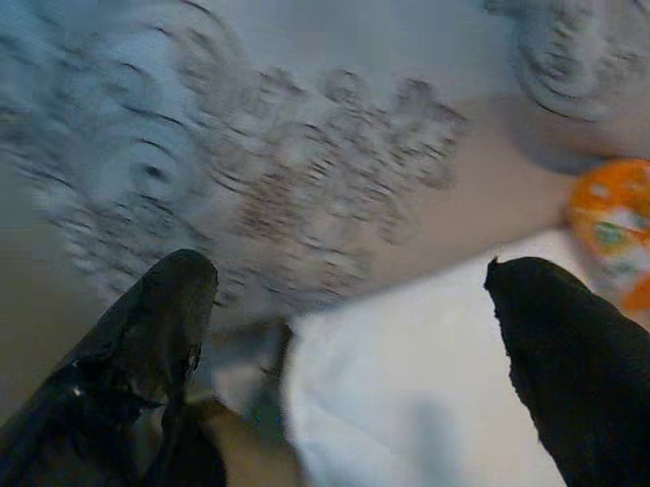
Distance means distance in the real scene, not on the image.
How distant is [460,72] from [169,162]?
17.4 cm

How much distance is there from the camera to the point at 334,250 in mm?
245

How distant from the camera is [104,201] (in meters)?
0.225

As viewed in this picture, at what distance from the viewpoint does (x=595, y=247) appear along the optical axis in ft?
0.807

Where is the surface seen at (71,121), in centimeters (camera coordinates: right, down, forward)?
(-12.7, -5.9, 20.4)

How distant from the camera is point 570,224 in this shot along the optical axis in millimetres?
278

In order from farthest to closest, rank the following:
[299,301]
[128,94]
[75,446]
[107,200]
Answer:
1. [299,301]
2. [107,200]
3. [128,94]
4. [75,446]

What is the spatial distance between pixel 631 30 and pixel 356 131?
173 millimetres

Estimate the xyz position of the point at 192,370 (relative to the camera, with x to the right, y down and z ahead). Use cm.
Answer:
(-2.7, 2.7, 8.3)

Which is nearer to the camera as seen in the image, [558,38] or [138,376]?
[138,376]

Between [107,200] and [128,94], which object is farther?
[107,200]

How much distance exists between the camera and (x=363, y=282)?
262mm

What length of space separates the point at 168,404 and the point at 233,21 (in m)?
0.179

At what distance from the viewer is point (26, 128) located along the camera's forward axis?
214 millimetres

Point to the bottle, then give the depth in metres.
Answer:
(613, 229), 0.241 metres

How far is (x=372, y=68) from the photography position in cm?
22.9

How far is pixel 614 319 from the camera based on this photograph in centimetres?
7.0

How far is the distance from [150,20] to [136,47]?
1.3cm
